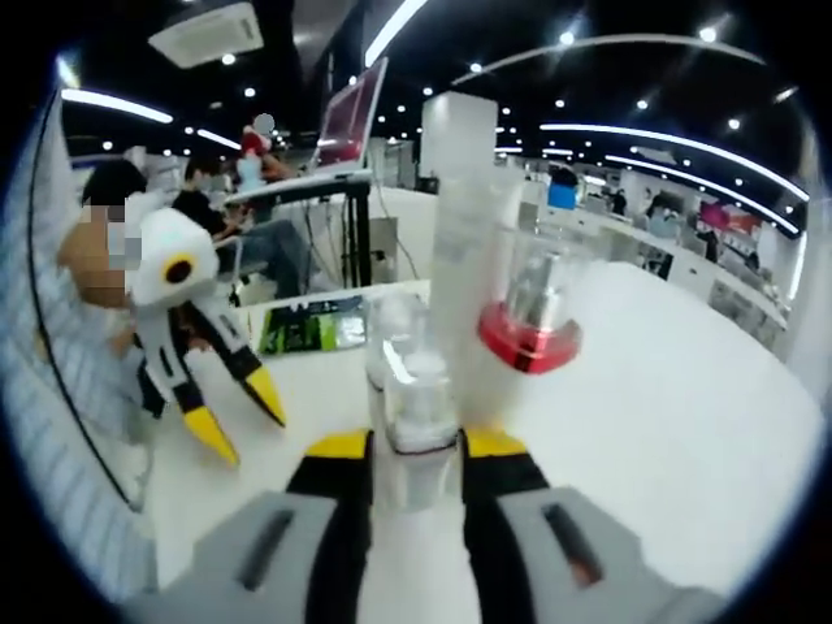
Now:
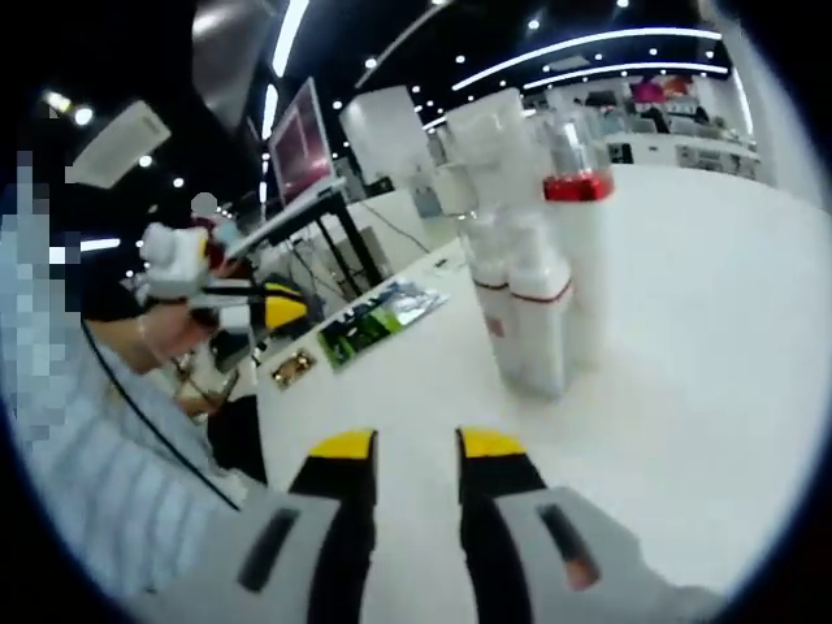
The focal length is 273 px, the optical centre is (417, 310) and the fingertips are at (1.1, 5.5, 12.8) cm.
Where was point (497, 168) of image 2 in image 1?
[459, 258]
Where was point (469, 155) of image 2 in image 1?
[445, 223]
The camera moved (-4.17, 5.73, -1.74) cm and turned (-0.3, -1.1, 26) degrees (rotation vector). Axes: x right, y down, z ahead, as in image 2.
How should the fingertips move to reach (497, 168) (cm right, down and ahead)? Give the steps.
Match in image 1: (459, 258)
Lens distortion: too large to triangulate
Depth by eye ≈ 15.1 cm
Right of the camera ≈ 5.0 cm
Down from the camera ≈ -9.0 cm
Offset = (right, down, depth) - fingertips = (5.0, -9.0, 15.1) - (1.1, 5.5, 12.8) = (3.9, -14.5, 2.3) cm
If I closed now, would that point be between the fingertips? no
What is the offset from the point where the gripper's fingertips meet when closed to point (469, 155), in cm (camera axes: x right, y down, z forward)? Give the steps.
Match in image 1: (445, 223)
Lens distortion: too large to triangulate
Depth by eye ≈ 16.0 cm
Right of the camera ≈ 3.5 cm
Down from the camera ≈ -10.4 cm
Offset = (right, down, depth) - fingertips = (3.5, -10.4, 16.0) - (1.1, 5.5, 12.8) = (2.4, -15.9, 3.2) cm
If I closed now, would that point be between the fingertips? no
